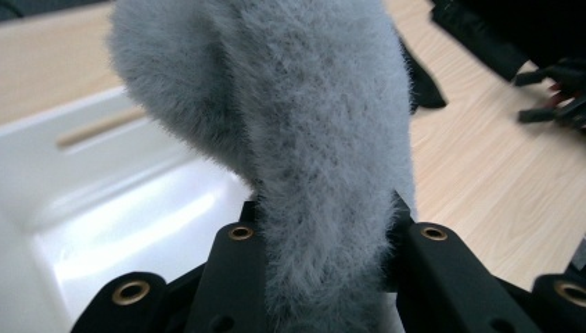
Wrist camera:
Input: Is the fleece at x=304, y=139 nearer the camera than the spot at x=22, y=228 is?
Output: yes
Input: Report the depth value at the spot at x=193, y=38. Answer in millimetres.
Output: about 85 millimetres
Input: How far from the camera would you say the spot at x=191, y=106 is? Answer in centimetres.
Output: about 8.7 centimetres
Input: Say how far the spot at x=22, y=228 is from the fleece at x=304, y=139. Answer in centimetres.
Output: about 28.3 centimetres
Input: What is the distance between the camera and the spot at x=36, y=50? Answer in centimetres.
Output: about 32.5 centimetres
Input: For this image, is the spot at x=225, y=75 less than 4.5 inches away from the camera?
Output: yes
